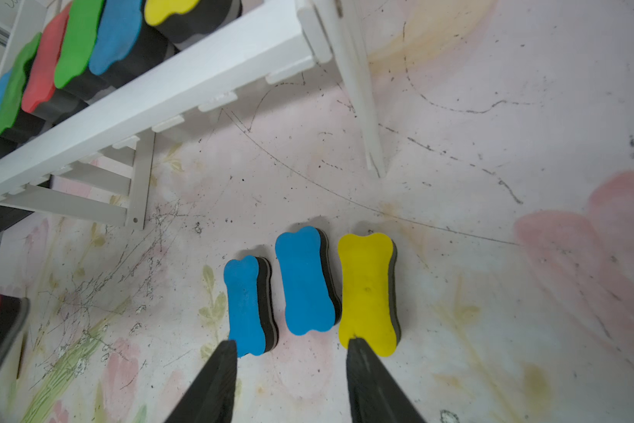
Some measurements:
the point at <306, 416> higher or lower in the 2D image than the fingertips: lower
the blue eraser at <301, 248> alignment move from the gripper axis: 0.9 centimetres to the right; 2.8 centimetres down
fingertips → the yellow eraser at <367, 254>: 9.7 centimetres
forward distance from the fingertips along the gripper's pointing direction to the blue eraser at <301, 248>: 10.2 centimetres
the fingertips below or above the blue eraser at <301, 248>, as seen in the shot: below
